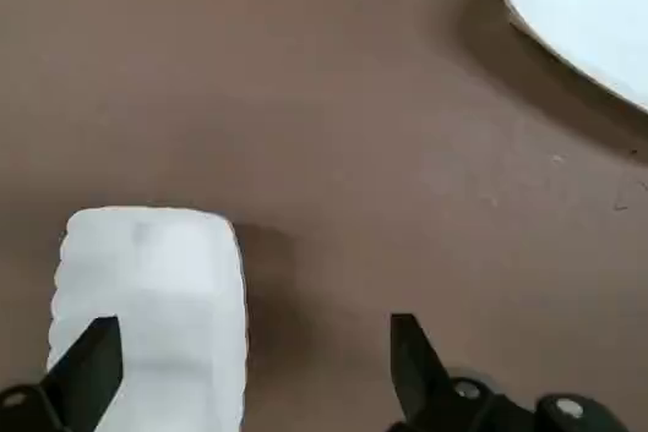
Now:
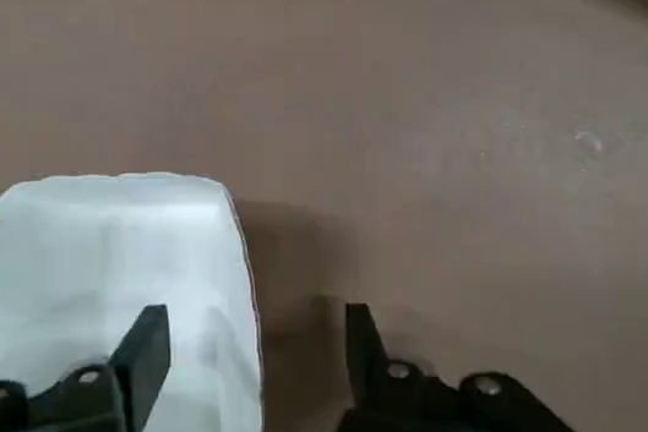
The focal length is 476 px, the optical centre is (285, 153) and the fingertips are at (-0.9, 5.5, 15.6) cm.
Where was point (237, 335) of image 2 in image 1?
[231, 324]
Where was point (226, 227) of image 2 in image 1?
[229, 246]
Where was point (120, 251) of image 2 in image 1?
[155, 258]
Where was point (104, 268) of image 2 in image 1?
[143, 268]
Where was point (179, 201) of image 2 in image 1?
[199, 229]
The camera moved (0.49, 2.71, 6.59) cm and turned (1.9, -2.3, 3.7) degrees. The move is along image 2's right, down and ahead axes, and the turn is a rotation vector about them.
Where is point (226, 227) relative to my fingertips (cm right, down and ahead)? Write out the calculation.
Same point in image 1: (229, 246)
Lens distortion: small
With the camera's turn undone = (229, 246) rotated by (-1.9, 2.3, -3.7) degrees = (255, 265)
Shift in y = 265 - 227 = 38 px
Pixels from centre = 265 - 153 = 112 px
Depth = (focal length * move down - pixels from centre * move ahead) / shift = (476 * 2.71 - 112 * 6.59) / 38 = (1289.96 - 738.08) / 38 = 551.88 / 38 = 14.5 cm
Right of the camera = (x - centre x) * depth / focal length = (226 - 285) * 14.5 / 476 = -1.8 cm
Down from the camera = (y - centre y) * depth / focal length = (227 - 153) * 14.5 / 476 = 2.3 cm
Offset = (right, down, depth) - fingertips = (-1.8, 2.3, 14.5) - (-0.9, 5.5, 15.6) = (-0.9, -3.2, -1.1) cm
If I closed now, would that point be between the fingertips? no
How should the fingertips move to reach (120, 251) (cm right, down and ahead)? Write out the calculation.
Same point in image 1: (155, 258)
Lens distortion: small
With the camera's turn undone = (155, 258) rotated by (-1.9, 2.3, -3.7) degrees = (182, 281)
Shift in x = 182 - 120 = 62 px
Pixels from centre = 182 - 285 = -103 px
Depth = (focal length * move right - pixels from centre * move ahead) / shift = (476 * 0.49 - (-103) * 6.59) / 62 = (233.24 - (-678.77)) / 62 = 912.01 / 62 = 14.7 cm
Right of the camera = (x - centre x) * depth / focal length = (120 - 285) * 14.7 / 476 = -5.1 cm
Down from the camera = (y - centre y) * depth / focal length = (251 - 153) * 14.7 / 476 = 3.0 cm
Offset = (right, down, depth) - fingertips = (-5.1, 3.0, 14.7) - (-0.9, 5.5, 15.6) = (-4.2, -2.5, -0.9) cm
If I closed now, would that point be between the fingertips? no
